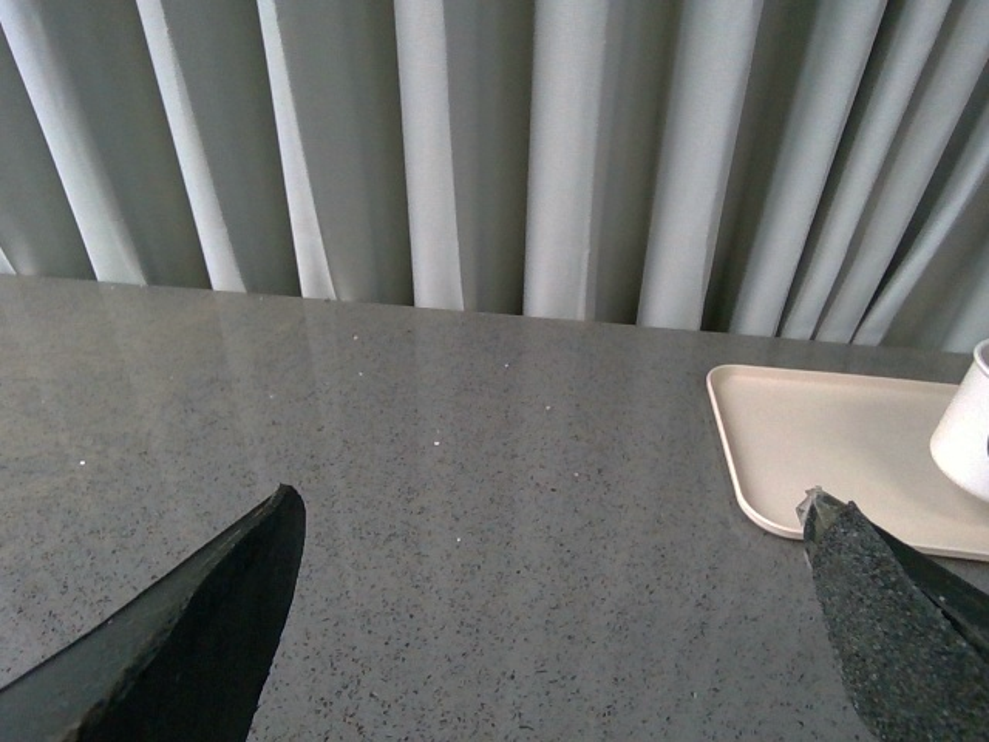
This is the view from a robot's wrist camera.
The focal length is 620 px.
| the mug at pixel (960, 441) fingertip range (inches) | 16 |
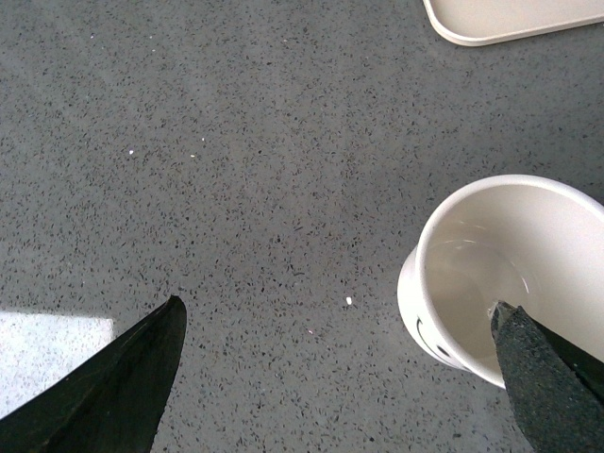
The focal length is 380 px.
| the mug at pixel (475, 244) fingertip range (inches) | 7 |
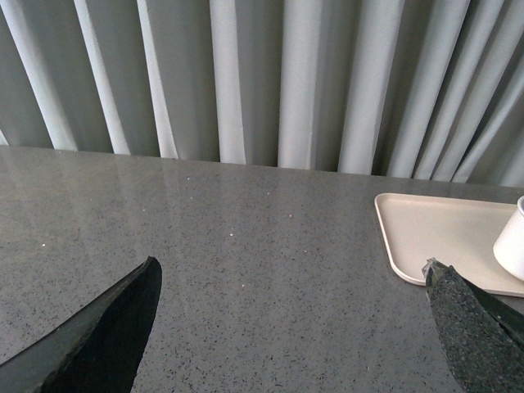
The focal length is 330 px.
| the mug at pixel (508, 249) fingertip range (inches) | 17 |
